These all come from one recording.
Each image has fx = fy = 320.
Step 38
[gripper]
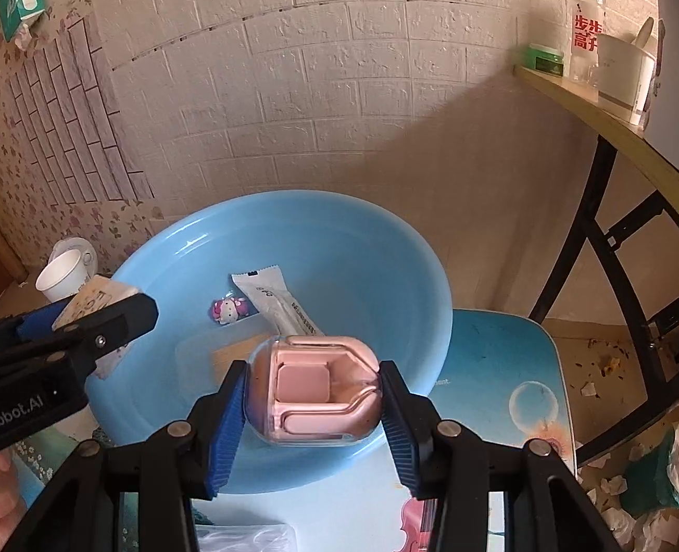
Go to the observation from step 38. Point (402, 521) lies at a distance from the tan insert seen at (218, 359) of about 20 centimetres.
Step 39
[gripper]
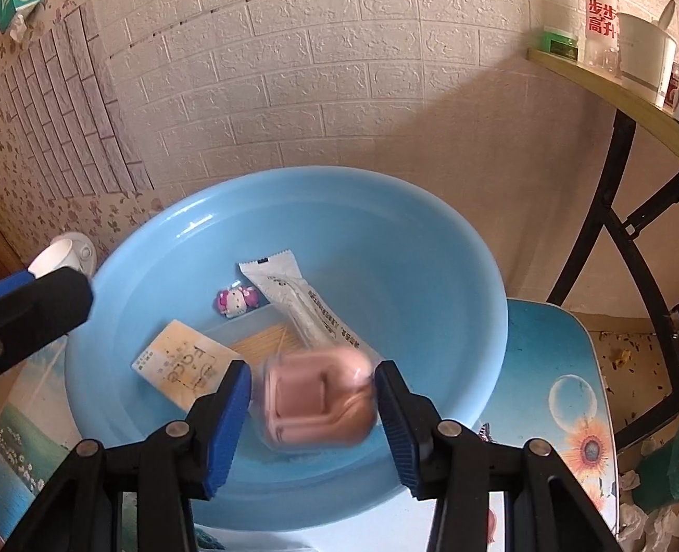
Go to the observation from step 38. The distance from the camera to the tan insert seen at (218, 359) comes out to 26 centimetres.
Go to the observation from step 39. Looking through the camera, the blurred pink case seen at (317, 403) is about 10 centimetres away.
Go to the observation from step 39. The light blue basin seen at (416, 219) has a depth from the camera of 22 centimetres.
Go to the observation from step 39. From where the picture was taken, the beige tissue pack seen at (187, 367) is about 17 centimetres away.
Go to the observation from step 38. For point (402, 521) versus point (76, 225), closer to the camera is point (402, 521).
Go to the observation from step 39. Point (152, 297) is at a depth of 22 centimetres.
